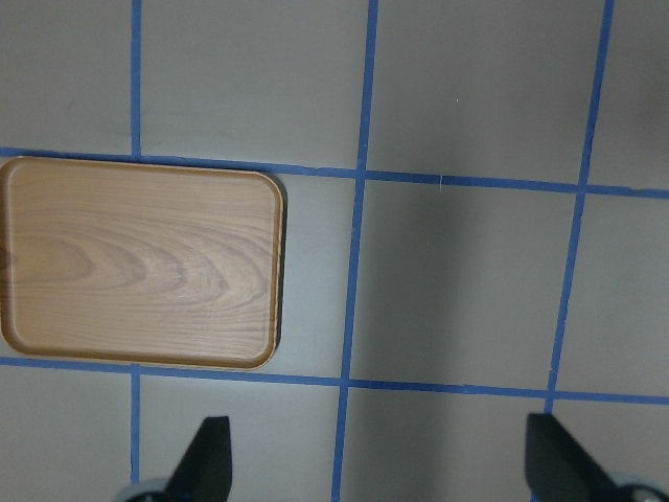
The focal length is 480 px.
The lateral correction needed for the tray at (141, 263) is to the left.
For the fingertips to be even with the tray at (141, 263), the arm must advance 38 centimeters.
